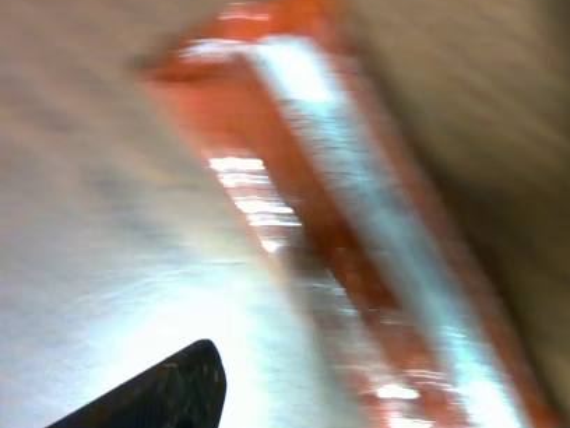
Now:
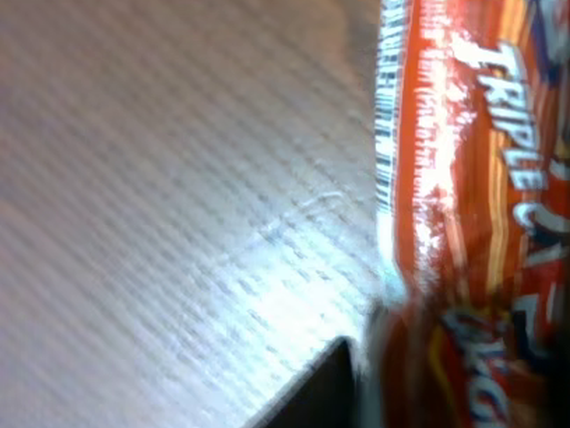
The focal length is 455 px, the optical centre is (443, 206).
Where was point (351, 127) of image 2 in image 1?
[104, 242]
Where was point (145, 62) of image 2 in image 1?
out of view
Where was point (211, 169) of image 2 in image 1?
out of view
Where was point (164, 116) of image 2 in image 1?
out of view
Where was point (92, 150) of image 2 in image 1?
out of view
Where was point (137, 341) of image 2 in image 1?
out of view
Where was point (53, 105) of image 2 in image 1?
out of view
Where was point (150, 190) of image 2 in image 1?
out of view
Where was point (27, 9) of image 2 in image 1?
out of view
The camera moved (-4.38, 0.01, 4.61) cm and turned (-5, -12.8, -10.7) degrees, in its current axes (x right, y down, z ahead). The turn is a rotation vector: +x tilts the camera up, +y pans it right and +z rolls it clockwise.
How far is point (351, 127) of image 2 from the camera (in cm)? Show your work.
Same point in image 1: (104, 242)
Lens distortion: small
Without the rotation = (104, 242) rotated by (5, 12.8, 10.7) degrees = (243, 153)
Parallax in x = 243 - 351 = -108 px
Pixels from centre = 243 - 443 = -200 px
Depth = (focal length * move right - pixels from centre * move ahead) / parallax = (455 * (-4.38) - (-200) * 4.61) / (-108) = (-1992.9 - (-922)) / (-108) = -1070.9 / (-108) = 9.9 cm
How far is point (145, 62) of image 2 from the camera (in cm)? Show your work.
Same point in image 1: out of view, so can't triangulate
Depth by eye ~ 10.0 cm
